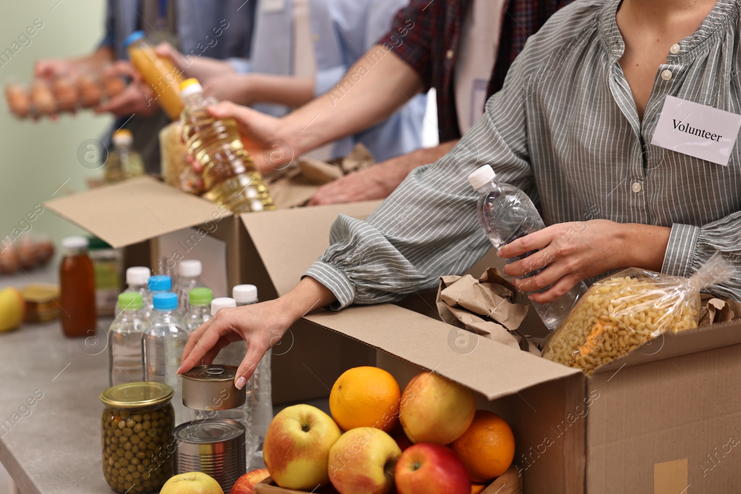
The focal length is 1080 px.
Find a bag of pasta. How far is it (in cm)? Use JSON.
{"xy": [630, 314], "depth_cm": 115.5}
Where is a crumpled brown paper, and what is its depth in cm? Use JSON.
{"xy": [313, 176], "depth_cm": 181.3}
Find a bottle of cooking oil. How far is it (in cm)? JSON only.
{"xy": [222, 155], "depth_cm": 175.5}
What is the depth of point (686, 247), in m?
1.259
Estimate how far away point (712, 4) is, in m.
1.288
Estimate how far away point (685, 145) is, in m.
1.278
